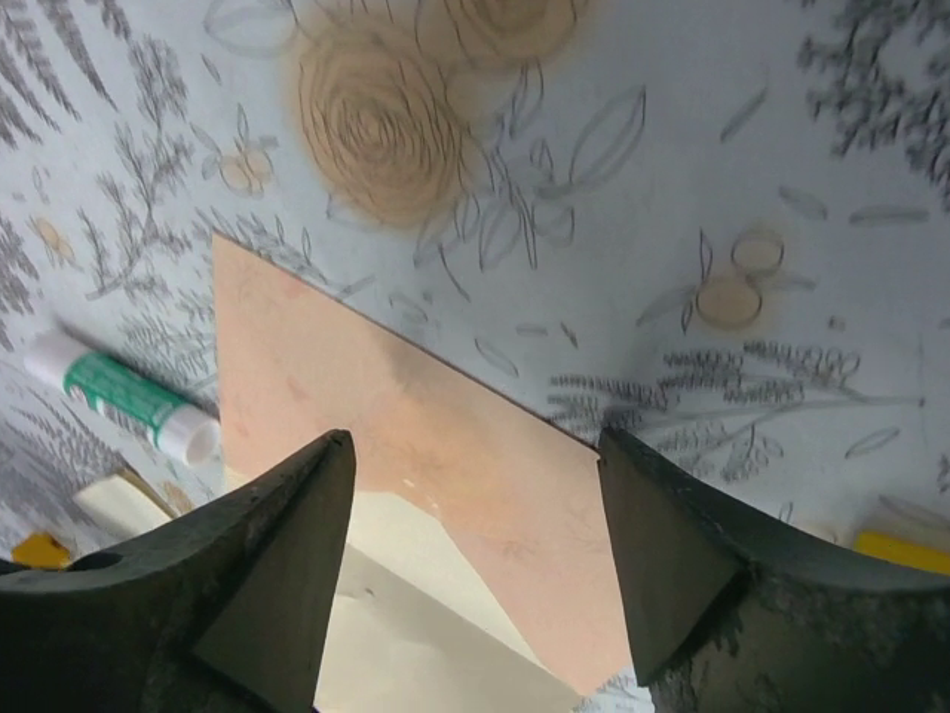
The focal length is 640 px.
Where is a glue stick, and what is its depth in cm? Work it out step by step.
Position in the image: (77, 370)
Edges: (32, 343), (214, 450)
Size in pixels = sqrt((214 - 32)^2 + (450 - 343)^2) = 211 px
Physical size ≈ 8.2 cm
Distance from the camera = focal length * physical size / size in pixels = 640 * 8.2 / 211 = 24.9 cm
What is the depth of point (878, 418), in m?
0.116
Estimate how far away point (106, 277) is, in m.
0.216
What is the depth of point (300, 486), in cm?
10.6
